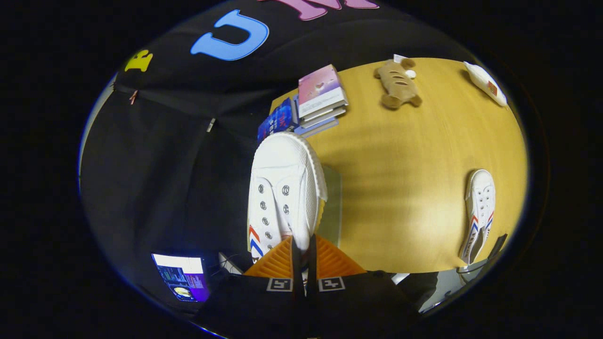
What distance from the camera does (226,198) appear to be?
986 mm

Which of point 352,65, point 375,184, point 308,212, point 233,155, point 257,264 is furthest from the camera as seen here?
point 233,155

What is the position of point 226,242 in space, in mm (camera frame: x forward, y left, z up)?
(910, 562, -553)

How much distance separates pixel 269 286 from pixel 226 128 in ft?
4.043

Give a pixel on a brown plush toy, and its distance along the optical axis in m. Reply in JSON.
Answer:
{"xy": [398, 84], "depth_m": 0.299}

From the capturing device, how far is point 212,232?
2.827 ft

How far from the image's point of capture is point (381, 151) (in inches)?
14.89

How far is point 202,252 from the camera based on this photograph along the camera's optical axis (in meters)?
0.762

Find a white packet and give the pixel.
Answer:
[485, 82]

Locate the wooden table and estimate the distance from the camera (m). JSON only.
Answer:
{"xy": [405, 179], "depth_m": 0.324}

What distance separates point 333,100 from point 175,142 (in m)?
1.049

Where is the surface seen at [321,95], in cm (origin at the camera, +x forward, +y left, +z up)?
(41.4, -5.2, 28.2)

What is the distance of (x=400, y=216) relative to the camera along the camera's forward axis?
1.031ft

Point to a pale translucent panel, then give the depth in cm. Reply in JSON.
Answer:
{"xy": [332, 207], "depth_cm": 38.6}

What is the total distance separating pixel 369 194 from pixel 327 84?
16.10 inches

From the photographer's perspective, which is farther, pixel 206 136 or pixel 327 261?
pixel 206 136

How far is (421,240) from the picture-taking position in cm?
25.8

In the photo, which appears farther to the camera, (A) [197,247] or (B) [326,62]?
(A) [197,247]

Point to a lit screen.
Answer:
[181, 276]

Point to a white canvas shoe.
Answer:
(282, 188)

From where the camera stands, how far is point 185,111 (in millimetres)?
800

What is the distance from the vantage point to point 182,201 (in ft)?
2.487

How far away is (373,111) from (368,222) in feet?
1.236
